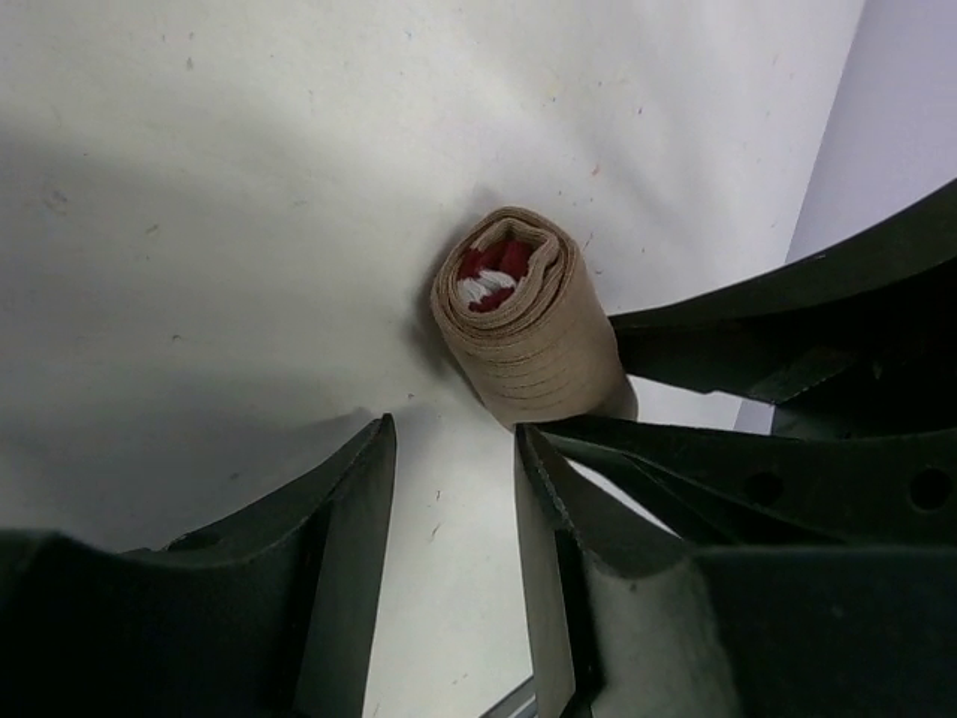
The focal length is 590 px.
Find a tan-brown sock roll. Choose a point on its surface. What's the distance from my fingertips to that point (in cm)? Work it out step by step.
Where the fingertips would meet: pixel (453, 432), depth ~ 14.9 cm
Tan-brown sock roll: pixel (540, 355), depth ~ 14.4 cm
Forward = object depth - fingertip depth = 14.4 - 14.9 = -0.5 cm
Right of the fingertips ~ 2.2 cm
Down from the fingertips ~ -2.0 cm
Total distance = sqrt(forward**2 + right**2 + down**2) = sqrt((-0.5)**2 + 2.2**2 + (-2.0)**2) = 3.0 cm
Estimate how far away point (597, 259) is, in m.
0.243
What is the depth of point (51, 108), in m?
0.082
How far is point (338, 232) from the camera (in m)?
0.130
